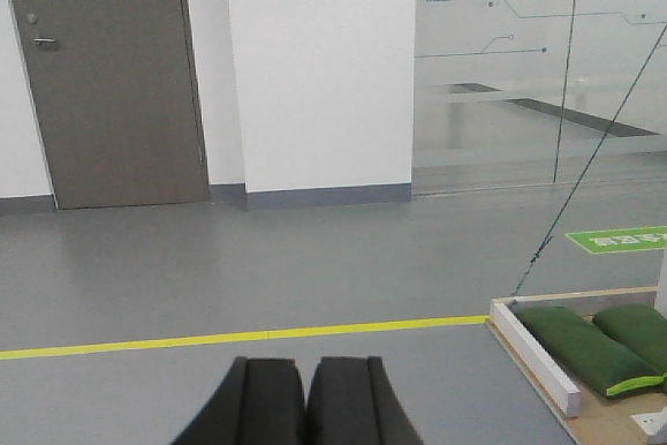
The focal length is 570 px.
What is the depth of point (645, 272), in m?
2.250
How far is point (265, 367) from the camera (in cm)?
12.7
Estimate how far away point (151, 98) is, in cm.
318.5
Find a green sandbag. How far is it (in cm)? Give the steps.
Location: (604, 363)
Edges: (529, 308), (641, 391)
Apparent size = √((641 − 529)² + (391 − 308)²) = 139 px
Physical size ≈ 39.0 cm
Depth = focal length × physical size / apparent size = 570 × 39.0 / 139 = 159.9 cm
